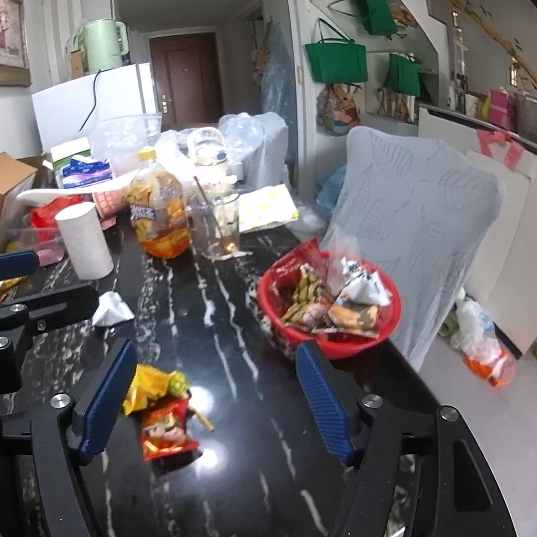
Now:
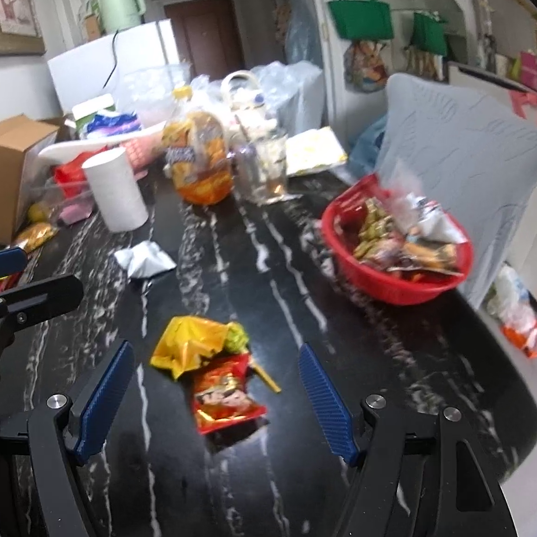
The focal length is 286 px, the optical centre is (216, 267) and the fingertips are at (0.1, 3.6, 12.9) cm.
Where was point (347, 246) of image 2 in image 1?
[282, 306]
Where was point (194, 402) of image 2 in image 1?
[142, 435]
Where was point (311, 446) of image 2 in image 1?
[236, 474]
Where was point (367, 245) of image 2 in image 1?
[296, 308]
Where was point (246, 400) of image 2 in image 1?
[183, 435]
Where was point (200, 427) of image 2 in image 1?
[146, 455]
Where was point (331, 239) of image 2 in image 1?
[265, 303]
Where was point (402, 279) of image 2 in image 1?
[324, 340]
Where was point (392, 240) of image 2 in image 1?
[317, 304]
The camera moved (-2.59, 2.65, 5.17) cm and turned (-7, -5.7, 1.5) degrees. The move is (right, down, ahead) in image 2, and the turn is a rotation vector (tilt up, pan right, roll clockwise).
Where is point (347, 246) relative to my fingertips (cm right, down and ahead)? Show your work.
In image 1: (282, 306)
Lens distortion: too large to triangulate
Estimated depth: about 27.8 cm
Right of the camera: about 13.7 cm
Down from the camera: about -2.2 cm
Offset = (right, down, depth) - fingertips = (13.7, -2.2, 27.8) - (0.1, 3.6, 12.9) = (13.6, -5.8, 14.9) cm
Between the fingers? no
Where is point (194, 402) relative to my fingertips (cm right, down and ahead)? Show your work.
In image 1: (142, 435)
Lens distortion: too large to triangulate
Estimated depth: about 21.0 cm
Right of the camera: about -1.7 cm
Down from the camera: about 10.8 cm
Offset = (right, down, depth) - fingertips = (-1.7, 10.8, 21.0) - (0.1, 3.6, 12.9) = (-1.8, 7.2, 8.1) cm
Between the fingers? no
